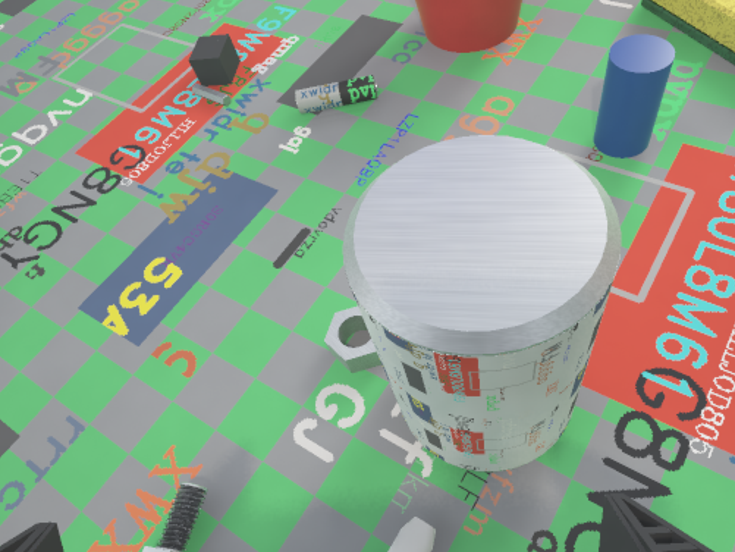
(1) Fingertip proximity: the cylinder at (633, 94) or the driver bit?
Solution: The cylinder is closer.
(2) What forward advance puts the fingertips level with the nut (centimeters)?
Solution: Around 14.6 cm forward.
(3) The can at (483, 291): how do the jaws need to move on all three axes to get there (centimeters)?
Solution: You'd move 3.4 cm to the right, 4.2 cm up and 3.4 cm forward.
(4) Should you shift left or right to be lined up with the battery?
Solution: Going by the photo, left.
(5) How much lateral travel brings the tool tip in line with the spot at pixel (129, 241) (centimeters)?
Solution: From here, 13.2 cm to the left.
(6) Which horizontal and vertical shift centers the end effector on the spot at pixel (709, 276) (centimeters)?
Solution: Go 16.0 cm to the right and 1.6 cm up.
